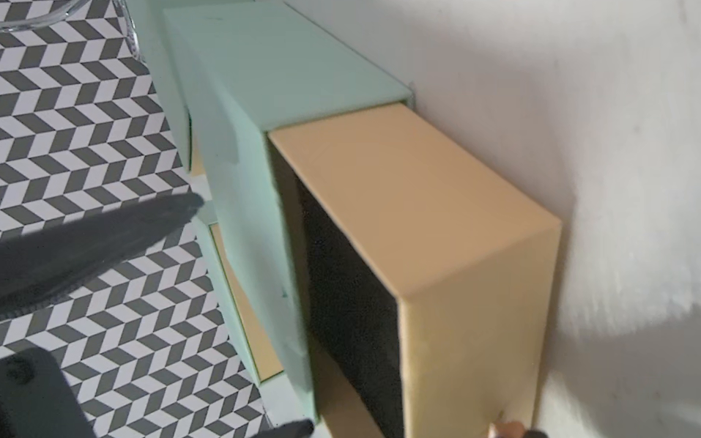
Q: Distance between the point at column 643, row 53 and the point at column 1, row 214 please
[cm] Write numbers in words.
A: eighty-seven centimetres
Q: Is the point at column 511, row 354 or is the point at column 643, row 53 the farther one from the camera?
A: the point at column 511, row 354
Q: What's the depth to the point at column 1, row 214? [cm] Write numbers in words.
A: seventy-eight centimetres
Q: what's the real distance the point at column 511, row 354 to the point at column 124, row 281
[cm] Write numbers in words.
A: seventy-nine centimetres
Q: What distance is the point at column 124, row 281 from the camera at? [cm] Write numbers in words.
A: eighty-one centimetres
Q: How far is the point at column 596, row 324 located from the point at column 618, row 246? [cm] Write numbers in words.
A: two centimetres
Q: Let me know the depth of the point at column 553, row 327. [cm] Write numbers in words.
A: ten centimetres
